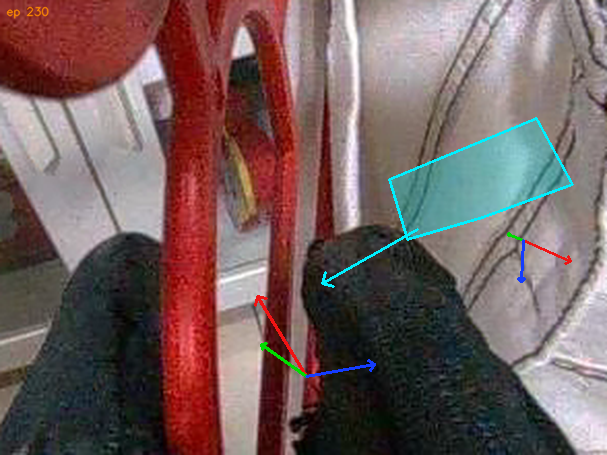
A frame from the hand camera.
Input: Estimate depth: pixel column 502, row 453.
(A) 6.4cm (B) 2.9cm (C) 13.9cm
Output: A
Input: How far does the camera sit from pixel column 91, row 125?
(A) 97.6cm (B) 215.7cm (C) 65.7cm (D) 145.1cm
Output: C
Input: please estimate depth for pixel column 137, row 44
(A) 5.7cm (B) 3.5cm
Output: A
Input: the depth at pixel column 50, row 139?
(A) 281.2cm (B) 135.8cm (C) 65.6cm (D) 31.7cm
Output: C
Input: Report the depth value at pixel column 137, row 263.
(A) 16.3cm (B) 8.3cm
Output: B
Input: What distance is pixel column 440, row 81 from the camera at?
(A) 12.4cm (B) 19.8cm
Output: B
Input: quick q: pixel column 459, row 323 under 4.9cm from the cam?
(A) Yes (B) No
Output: B
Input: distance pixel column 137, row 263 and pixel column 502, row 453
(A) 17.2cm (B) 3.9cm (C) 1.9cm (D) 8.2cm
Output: B
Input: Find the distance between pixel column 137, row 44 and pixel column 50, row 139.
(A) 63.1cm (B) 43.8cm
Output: A
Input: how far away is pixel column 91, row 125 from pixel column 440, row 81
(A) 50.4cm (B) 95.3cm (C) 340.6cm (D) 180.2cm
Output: A
